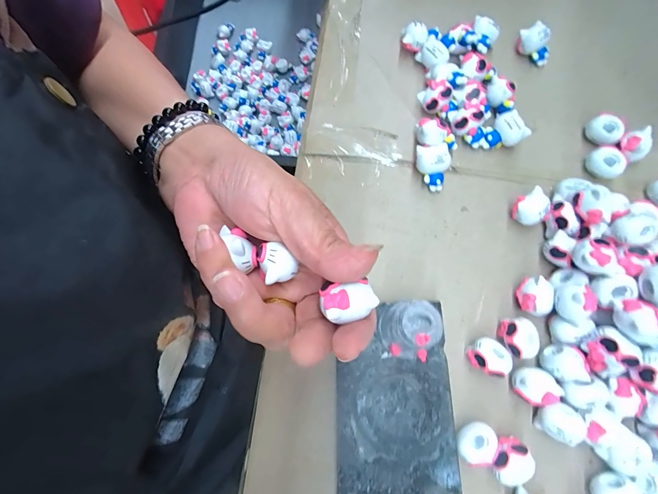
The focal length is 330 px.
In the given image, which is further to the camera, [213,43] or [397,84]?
[213,43]

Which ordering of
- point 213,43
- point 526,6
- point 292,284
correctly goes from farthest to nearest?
point 213,43
point 526,6
point 292,284

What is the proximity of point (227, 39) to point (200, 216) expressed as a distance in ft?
1.864

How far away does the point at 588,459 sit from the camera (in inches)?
8.76

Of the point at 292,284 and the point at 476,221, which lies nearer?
the point at 292,284

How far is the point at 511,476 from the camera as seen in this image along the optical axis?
20.4cm

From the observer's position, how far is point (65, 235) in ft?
0.470

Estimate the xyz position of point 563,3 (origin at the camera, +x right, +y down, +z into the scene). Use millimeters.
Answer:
(286, -297, 404)

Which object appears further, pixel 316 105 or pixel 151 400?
pixel 316 105

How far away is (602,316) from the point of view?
22.5 cm

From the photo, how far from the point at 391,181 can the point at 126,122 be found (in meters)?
0.198

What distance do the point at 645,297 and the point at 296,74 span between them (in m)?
0.567

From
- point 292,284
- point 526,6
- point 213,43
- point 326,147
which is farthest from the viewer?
point 213,43

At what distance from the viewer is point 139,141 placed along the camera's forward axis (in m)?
0.212

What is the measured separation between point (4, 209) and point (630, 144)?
40.5cm

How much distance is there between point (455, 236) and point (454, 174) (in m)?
0.054

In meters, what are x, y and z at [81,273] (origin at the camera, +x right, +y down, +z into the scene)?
(-0.107, 0.011, 0.143)

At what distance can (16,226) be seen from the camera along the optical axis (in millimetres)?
133

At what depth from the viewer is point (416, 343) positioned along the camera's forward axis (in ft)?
0.618

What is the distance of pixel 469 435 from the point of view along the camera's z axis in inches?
8.29

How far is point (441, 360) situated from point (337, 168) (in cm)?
16.7

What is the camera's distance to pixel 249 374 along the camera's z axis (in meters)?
0.269

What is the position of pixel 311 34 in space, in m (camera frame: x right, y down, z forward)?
(-0.032, -0.387, 0.603)
